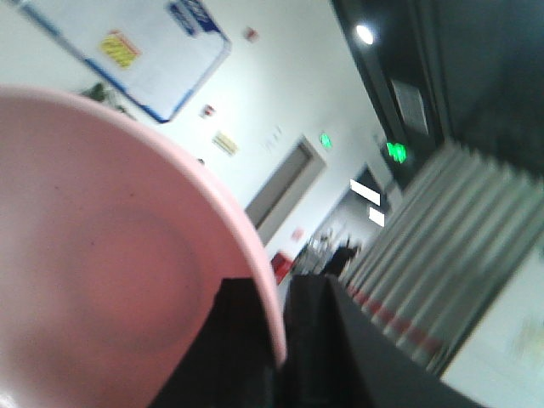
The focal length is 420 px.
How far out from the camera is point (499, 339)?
8.287 ft

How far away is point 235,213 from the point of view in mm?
96

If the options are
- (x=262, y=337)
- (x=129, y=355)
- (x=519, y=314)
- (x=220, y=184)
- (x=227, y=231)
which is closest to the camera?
(x=262, y=337)

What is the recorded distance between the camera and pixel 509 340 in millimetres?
2497

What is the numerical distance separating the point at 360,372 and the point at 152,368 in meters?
0.11

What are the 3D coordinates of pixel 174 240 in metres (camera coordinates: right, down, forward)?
(-0.035, 0.017, 0.154)

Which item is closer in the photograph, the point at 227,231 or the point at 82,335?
the point at 227,231

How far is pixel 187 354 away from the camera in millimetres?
83

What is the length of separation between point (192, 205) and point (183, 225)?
1.3 cm

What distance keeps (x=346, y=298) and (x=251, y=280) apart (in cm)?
2.5

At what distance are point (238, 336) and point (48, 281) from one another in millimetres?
103

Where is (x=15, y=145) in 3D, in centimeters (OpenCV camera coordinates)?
(-7.9, -1.5, 13.1)

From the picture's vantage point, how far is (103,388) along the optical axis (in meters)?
0.15

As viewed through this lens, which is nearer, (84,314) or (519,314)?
(84,314)

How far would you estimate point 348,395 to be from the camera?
0.07 m

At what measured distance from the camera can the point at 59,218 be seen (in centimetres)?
15.6

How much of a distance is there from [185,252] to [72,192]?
0.05 m

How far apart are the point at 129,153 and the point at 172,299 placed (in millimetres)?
58

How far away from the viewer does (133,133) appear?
0.10m

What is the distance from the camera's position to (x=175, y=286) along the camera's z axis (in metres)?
0.16

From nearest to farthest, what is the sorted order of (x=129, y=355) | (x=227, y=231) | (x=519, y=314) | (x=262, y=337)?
(x=262, y=337)
(x=227, y=231)
(x=129, y=355)
(x=519, y=314)

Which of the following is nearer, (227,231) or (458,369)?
(227,231)

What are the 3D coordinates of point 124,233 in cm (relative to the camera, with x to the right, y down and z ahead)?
(-5.5, 1.5, 15.9)
